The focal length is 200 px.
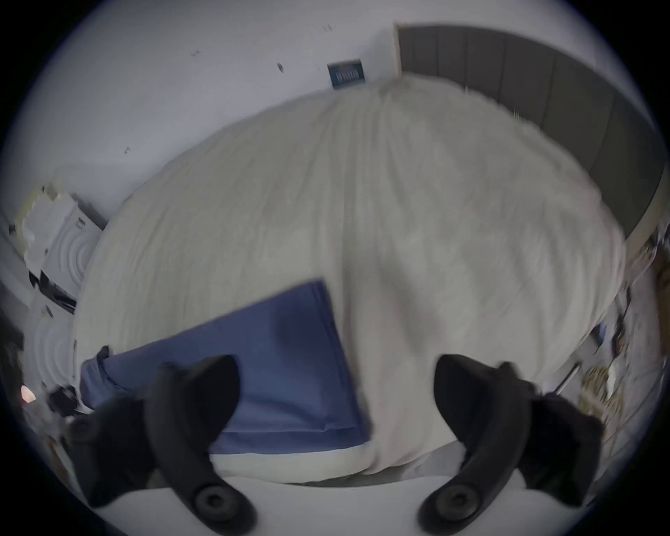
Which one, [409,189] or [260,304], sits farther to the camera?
[409,189]

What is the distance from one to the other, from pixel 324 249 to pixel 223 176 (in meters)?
0.33

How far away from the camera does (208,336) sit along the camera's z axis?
0.665 ft

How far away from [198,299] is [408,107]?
0.58 m

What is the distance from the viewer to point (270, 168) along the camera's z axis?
330 mm

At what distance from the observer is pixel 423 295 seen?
180mm

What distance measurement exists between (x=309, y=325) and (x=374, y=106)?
1.689ft

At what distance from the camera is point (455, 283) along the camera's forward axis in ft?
0.58

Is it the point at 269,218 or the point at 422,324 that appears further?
the point at 269,218

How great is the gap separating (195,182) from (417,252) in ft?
1.78

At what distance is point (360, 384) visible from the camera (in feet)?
0.52

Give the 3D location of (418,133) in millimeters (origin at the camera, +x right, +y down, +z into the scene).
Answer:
(158, -257, 298)

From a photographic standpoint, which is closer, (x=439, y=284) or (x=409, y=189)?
(x=439, y=284)

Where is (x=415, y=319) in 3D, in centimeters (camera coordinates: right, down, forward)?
(7.5, 4.8, 17.1)

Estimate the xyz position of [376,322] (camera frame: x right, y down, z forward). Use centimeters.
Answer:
(3.8, 5.0, 17.8)

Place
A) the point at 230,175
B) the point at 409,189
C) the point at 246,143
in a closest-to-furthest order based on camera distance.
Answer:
the point at 409,189 < the point at 230,175 < the point at 246,143

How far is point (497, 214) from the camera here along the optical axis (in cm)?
19.9

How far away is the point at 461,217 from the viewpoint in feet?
0.68

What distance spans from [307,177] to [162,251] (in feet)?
1.07

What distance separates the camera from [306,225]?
246 mm

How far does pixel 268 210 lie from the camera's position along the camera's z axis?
275 millimetres

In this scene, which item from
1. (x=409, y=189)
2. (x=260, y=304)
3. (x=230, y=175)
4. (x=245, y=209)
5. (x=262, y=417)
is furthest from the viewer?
(x=230, y=175)
